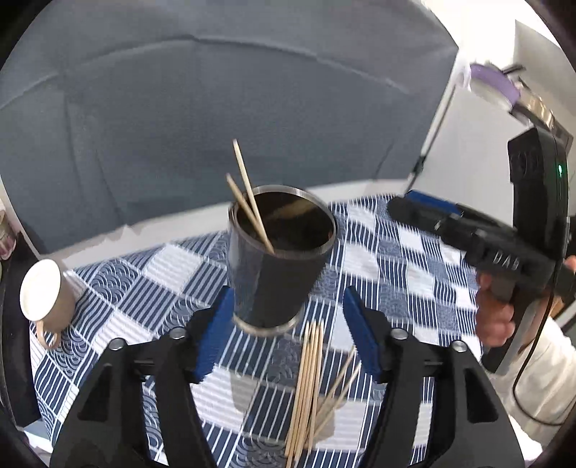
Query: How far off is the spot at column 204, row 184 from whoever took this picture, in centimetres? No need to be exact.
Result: ~38 centimetres
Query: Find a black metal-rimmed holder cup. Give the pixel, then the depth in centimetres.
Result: column 277, row 266, 18 centimetres
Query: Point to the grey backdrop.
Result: column 216, row 108
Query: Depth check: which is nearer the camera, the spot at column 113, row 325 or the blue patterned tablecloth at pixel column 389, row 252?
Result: the spot at column 113, row 325
